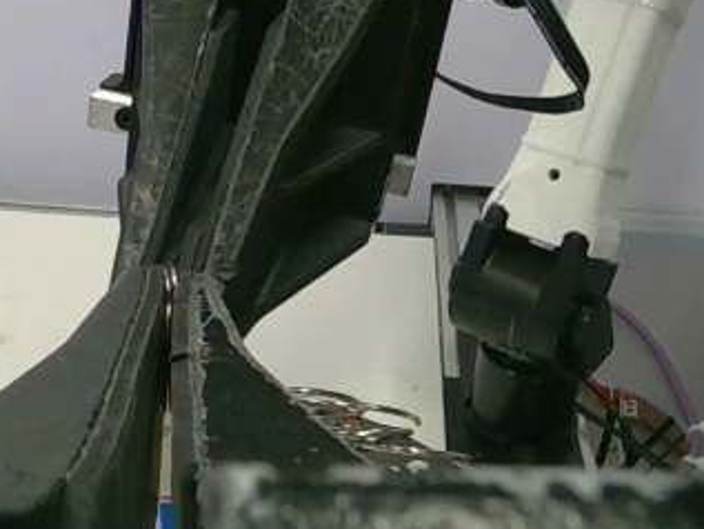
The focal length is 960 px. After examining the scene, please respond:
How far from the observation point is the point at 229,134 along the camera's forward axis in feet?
0.58

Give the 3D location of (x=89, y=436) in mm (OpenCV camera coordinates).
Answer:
(-23, 15, 82)

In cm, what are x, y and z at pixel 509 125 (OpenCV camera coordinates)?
(13.5, -12.4, 86.9)

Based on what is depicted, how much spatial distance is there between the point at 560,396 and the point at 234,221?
0.47 m

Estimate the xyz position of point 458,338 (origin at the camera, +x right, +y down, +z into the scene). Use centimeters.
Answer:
(7.2, 5.1, 70.6)

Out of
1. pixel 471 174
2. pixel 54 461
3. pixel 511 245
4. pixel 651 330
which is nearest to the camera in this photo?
pixel 54 461

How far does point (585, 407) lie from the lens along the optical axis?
0.66 meters

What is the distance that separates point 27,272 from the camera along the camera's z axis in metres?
0.76

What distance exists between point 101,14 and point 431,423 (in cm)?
45.3

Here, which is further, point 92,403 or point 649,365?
point 649,365

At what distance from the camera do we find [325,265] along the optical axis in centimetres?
20.4

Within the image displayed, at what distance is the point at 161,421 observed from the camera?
0.12 m

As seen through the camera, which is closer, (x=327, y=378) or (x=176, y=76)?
(x=176, y=76)

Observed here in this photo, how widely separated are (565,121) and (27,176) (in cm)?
57.1

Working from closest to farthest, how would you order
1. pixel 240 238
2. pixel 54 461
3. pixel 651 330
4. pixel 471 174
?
pixel 54 461 < pixel 240 238 < pixel 651 330 < pixel 471 174

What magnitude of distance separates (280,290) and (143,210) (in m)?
0.04

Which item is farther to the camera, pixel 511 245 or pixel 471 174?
pixel 471 174

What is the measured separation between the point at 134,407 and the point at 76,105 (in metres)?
0.82

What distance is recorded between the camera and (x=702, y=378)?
707 millimetres

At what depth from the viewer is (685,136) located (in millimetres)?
855

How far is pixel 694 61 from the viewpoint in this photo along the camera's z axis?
819 millimetres

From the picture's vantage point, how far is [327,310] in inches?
29.41

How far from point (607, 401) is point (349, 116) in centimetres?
51.3
